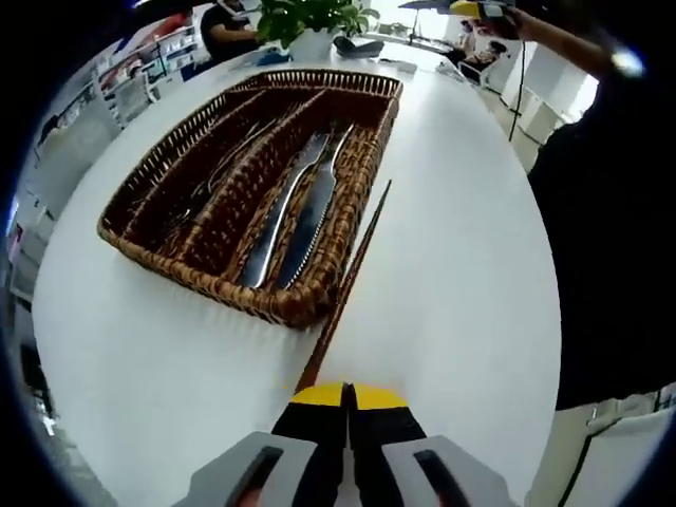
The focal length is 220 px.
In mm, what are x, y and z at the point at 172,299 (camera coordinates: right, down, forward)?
(-142, 20, 135)

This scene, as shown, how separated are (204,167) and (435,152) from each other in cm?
26.0

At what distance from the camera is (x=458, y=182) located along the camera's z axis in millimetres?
206

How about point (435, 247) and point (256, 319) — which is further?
point (435, 247)

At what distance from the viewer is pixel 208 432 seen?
99mm

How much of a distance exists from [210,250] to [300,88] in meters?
0.230

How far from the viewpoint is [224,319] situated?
0.439 feet

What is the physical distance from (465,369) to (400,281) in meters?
0.079

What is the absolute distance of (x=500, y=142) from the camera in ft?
0.909

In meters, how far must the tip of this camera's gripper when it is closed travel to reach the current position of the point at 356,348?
0.014

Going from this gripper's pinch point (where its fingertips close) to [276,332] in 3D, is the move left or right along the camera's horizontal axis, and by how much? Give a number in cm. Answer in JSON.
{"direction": "left", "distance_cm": 4.5}

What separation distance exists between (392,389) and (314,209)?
0.457 ft

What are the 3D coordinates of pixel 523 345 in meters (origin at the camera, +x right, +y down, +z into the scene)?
(0.142, 0.059, 0.136)

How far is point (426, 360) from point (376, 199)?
13.6 centimetres

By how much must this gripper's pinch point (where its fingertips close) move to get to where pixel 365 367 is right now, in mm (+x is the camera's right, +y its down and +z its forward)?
(12, 8, 7)

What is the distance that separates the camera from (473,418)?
11.5cm

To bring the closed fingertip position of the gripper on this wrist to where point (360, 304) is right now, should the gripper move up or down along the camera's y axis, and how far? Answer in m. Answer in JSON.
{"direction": "up", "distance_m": 0.030}

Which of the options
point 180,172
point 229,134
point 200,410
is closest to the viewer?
point 200,410

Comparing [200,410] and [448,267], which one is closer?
[200,410]

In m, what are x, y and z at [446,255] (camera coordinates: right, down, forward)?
(0.076, -0.015, 0.166)

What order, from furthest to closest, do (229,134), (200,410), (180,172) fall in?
(229,134)
(180,172)
(200,410)

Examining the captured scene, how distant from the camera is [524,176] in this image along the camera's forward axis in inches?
9.35

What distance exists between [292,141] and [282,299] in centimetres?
16.9

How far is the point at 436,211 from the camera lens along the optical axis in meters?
0.184

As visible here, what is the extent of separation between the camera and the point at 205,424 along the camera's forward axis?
0.102 meters

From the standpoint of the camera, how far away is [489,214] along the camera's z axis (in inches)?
7.48

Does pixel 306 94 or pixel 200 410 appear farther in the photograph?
pixel 306 94
